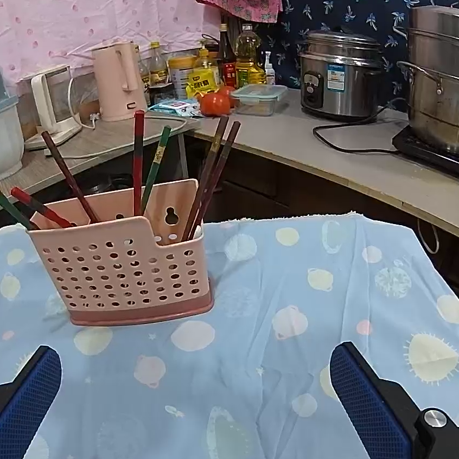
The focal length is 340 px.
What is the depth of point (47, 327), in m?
0.405
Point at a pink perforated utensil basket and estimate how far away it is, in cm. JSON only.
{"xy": [123, 269], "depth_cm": 34.9}
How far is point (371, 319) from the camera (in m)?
0.344
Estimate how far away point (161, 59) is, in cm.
107.2
